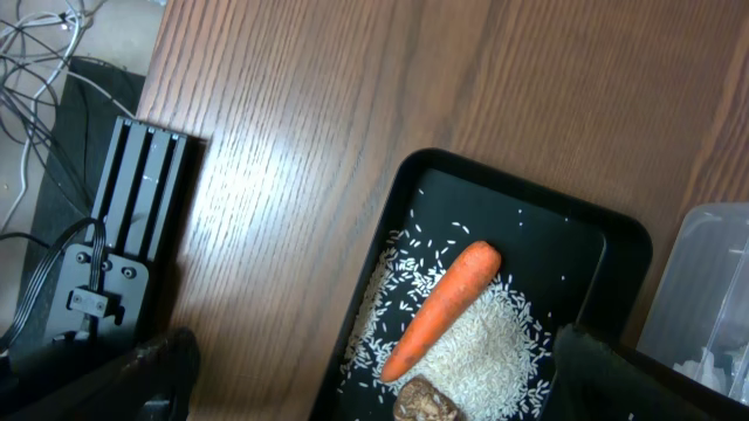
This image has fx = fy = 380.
Report the longest visible dimension of the carrot seen at (x=466, y=278). 13.5 cm
check: width of the carrot seen at (x=466, y=278) < 6 cm? Write 1 for yes and 0 for no. 1
What distance separates the carrot seen at (x=466, y=278) from the camera? 27.7 cm
